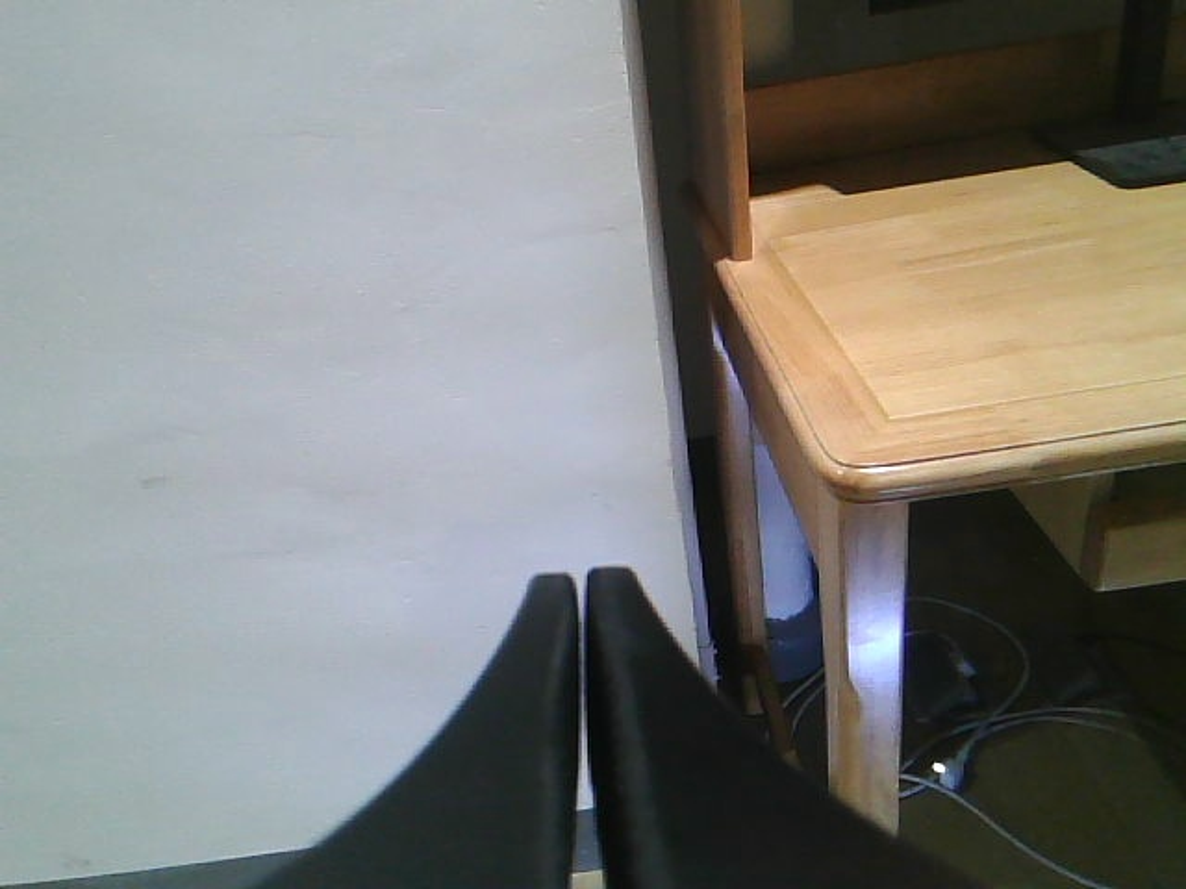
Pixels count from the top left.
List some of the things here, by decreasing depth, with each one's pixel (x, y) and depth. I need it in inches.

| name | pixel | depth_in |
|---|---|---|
| black power adapter | [938, 678] | 51.3 |
| gray cable | [1042, 715] | 48.8 |
| white panel | [328, 332] | 29.0 |

